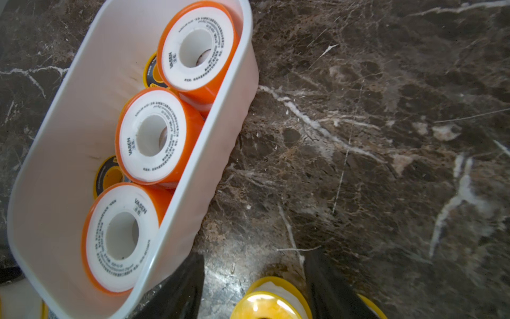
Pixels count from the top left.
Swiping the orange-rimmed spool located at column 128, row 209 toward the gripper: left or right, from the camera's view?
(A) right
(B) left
A
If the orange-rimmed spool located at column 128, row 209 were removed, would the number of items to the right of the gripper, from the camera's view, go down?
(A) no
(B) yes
A
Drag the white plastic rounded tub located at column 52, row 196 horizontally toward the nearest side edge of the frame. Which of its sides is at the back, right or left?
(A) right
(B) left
A
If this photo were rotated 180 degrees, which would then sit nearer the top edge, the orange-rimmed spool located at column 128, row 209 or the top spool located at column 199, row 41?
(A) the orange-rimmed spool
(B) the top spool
A
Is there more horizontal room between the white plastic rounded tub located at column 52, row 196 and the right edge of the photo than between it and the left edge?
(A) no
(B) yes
B
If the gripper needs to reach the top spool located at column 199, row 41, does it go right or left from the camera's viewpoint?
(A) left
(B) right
A
